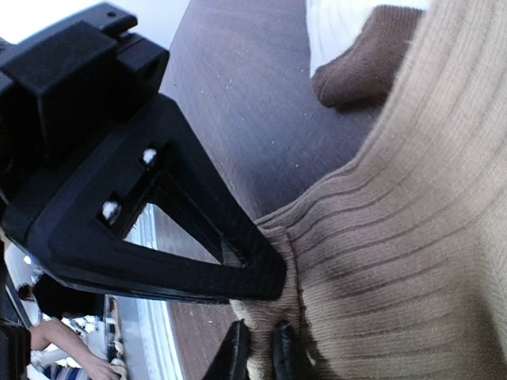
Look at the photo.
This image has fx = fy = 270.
Q: Is the horizontal gap from the tan sock at pixel (394, 241) to the right edge bigger than half the image width? Answer in JSON.
A: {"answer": "no"}
Q: From the middle of the image, which direction, right or left, should a sideways sweep go so that it reaches the border having never met the patched sock at pixel (360, 37)? Answer in JSON.
A: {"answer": "left"}
Q: If you slide a sheet of paper down over the printed photo from its top edge, which of the tan sock at pixel (394, 241) or the patched sock at pixel (360, 37) gets hidden first? Answer in JSON.
A: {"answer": "the patched sock"}
